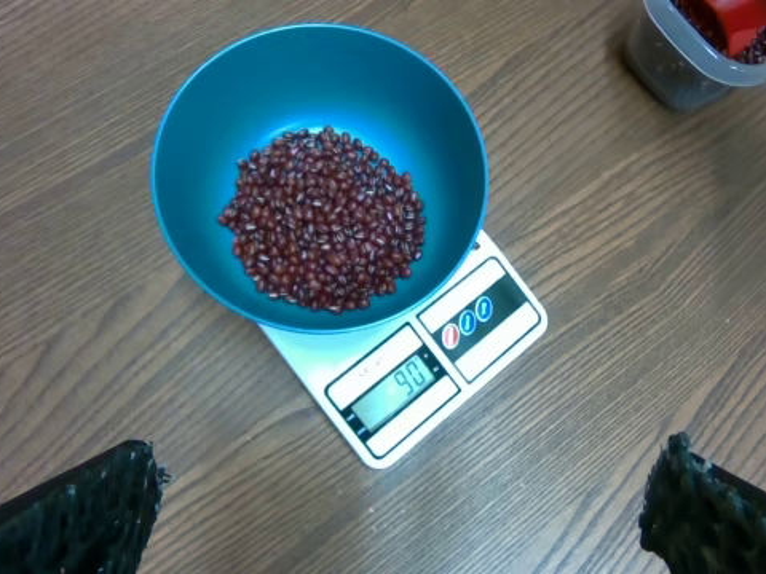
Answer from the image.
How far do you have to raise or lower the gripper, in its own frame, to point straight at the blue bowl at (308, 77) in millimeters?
50 millimeters up
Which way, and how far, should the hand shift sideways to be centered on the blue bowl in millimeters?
61 millimeters left
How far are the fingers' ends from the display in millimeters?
231 millimeters
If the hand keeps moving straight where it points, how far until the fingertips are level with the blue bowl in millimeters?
256 millimeters
